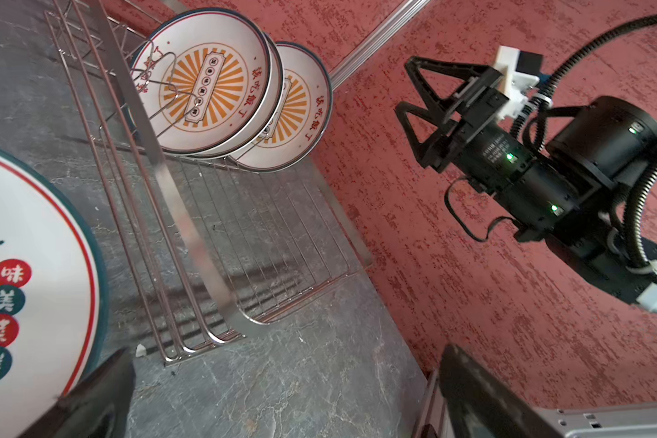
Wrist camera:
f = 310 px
<question>Horizontally speaking, does the white sunburst plate at (209, 39) need to move left or right to be in the middle of the image?</question>
<answer>right</answer>
<question>i want the dish rack at (279, 247) where the white sunburst plate at (209, 39) is. how far left/right, up/down and forward/back in camera terms? Report lengths in inches. Positive means left and down and forward.</question>
<answer>(+3.3, -10.2, -4.4)</answer>
